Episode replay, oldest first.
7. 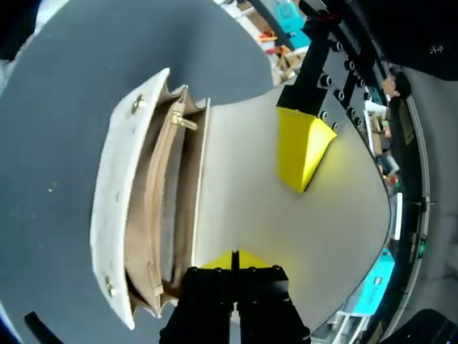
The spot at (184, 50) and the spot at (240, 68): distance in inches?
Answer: 8.4 inches
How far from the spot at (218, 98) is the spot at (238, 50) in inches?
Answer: 9.1 inches
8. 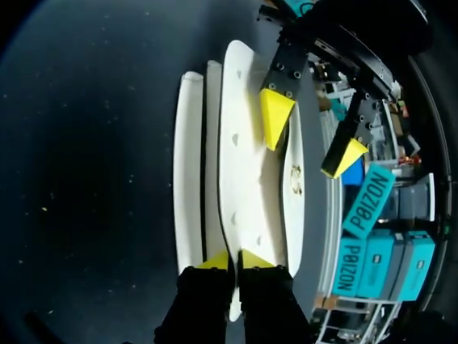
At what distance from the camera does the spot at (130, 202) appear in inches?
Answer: 3.9 inches
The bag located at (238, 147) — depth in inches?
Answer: 4.3 inches
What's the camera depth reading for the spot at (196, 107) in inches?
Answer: 5.5 inches
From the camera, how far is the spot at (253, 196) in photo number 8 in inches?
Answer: 4.7 inches
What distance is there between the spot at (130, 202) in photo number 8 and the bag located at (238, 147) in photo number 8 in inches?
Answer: 3.2 inches
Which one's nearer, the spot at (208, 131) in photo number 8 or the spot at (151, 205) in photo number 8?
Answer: the spot at (151, 205) in photo number 8
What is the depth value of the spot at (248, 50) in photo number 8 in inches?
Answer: 4.7 inches
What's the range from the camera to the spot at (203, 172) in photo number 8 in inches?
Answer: 5.3 inches
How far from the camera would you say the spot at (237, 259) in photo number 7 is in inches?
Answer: 3.7 inches
